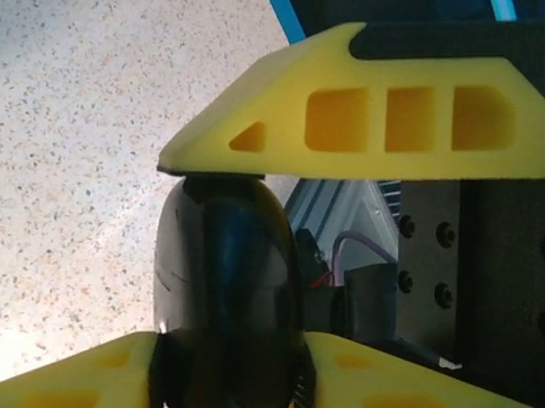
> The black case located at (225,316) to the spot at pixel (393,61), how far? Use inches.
It comes to 1.9 in.
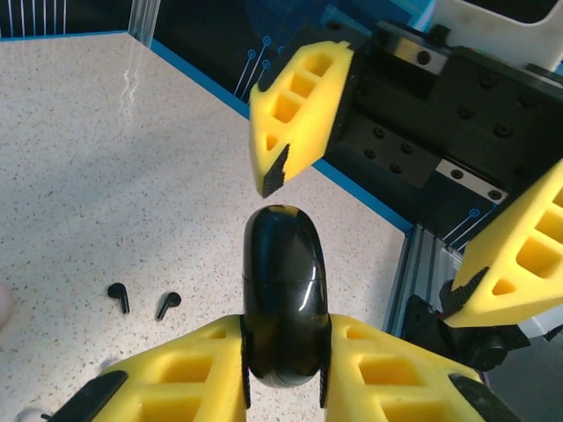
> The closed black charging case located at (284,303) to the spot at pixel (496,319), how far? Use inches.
It comes to 3.0 in.
